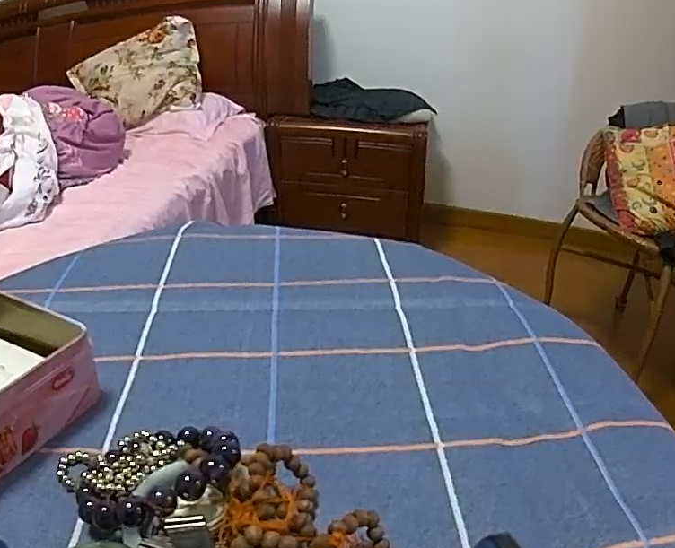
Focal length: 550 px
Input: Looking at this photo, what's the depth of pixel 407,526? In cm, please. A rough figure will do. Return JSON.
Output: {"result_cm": 23}
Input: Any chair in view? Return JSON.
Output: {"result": true}
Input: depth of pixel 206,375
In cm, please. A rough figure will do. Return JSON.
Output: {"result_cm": 33}
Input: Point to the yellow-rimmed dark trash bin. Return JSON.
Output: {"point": null}
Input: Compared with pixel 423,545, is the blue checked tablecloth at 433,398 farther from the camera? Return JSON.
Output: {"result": true}
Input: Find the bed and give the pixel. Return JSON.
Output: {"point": [133, 181]}
